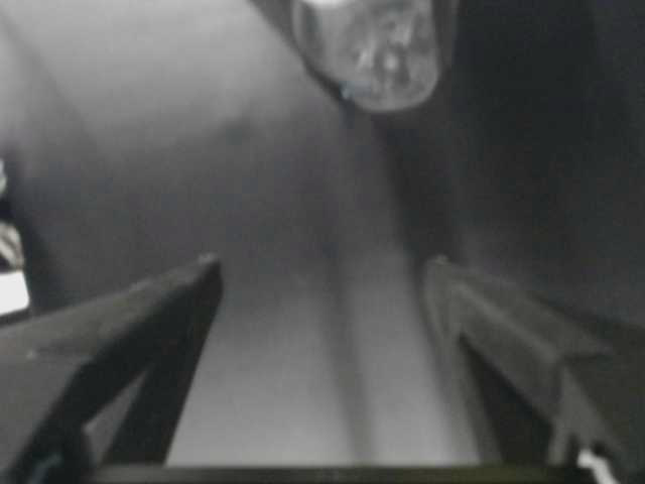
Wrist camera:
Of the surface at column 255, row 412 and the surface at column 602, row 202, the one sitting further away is the surface at column 255, row 412.
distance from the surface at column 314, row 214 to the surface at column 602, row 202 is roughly 6.8 inches
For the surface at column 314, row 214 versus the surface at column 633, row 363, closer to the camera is the surface at column 633, row 363.
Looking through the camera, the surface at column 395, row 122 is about 16.1 inches away.
